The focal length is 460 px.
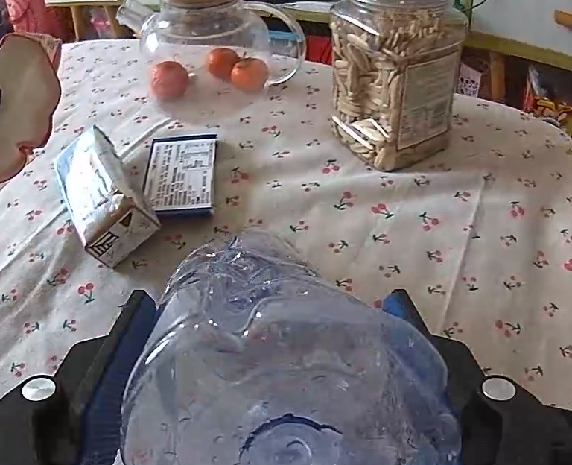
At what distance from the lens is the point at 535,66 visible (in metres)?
0.86

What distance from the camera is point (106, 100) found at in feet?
1.58

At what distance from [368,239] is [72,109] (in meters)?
0.37

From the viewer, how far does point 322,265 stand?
31.0 cm

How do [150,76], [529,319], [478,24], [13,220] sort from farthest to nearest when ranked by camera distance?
1. [478,24]
2. [150,76]
3. [13,220]
4. [529,319]

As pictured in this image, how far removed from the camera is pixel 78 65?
0.57 metres

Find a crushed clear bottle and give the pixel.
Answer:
(286, 416)

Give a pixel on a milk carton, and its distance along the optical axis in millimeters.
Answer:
(108, 198), 302 millimeters

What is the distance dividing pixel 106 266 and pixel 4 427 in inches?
10.29

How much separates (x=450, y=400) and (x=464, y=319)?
207 millimetres

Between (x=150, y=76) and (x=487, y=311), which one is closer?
(x=487, y=311)

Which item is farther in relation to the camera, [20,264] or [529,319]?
[20,264]

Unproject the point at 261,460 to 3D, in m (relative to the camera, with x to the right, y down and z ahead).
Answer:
(-0.004, 0.044, 0.080)

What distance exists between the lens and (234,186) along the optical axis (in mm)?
373

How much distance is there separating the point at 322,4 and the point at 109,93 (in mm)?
683

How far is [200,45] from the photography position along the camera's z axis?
1.295ft

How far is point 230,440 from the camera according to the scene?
81 mm

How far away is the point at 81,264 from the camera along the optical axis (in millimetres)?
318

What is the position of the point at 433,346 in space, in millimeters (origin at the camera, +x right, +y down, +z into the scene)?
(31, 24, 91)
